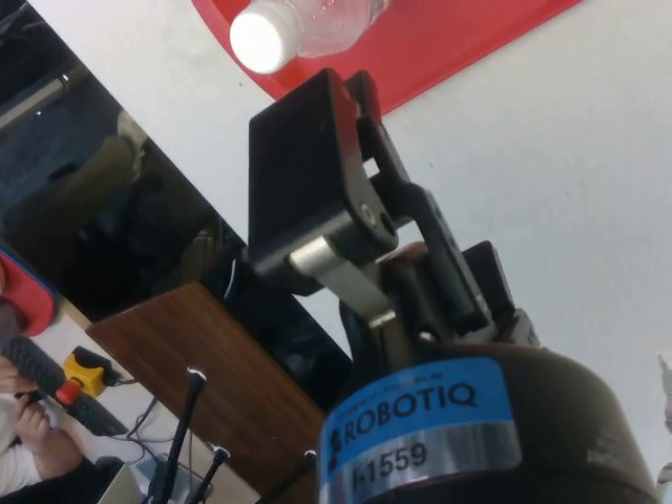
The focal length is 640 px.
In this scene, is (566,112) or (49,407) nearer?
(566,112)

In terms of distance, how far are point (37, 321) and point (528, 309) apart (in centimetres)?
101.3

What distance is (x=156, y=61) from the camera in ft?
2.163

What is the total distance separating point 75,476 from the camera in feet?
5.899

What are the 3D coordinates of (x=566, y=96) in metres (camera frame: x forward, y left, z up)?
(0.510, -0.181, 0.133)

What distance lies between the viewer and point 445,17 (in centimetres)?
50.4

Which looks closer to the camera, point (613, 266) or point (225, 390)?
point (613, 266)

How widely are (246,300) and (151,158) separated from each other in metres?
0.506

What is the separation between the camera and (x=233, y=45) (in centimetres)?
32.1

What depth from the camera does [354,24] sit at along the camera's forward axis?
1.174 ft

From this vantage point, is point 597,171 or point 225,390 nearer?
point 597,171

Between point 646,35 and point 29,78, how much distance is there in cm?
155.6

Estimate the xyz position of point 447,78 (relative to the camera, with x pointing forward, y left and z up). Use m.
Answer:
(0.522, -0.089, 0.151)

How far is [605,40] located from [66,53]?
1.531m

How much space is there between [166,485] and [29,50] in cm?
99.6

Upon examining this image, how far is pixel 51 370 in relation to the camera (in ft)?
4.751

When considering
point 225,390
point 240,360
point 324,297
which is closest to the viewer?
point 324,297

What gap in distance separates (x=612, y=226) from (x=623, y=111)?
113 millimetres

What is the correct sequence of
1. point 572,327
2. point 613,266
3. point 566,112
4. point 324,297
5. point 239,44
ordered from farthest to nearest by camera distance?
point 324,297, point 572,327, point 613,266, point 566,112, point 239,44

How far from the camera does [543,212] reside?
23.25 inches

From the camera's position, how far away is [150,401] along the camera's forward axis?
1.389 meters

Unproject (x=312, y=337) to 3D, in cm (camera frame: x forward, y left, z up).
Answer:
(197.1, 8.0, -23.0)

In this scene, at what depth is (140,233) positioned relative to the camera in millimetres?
2082
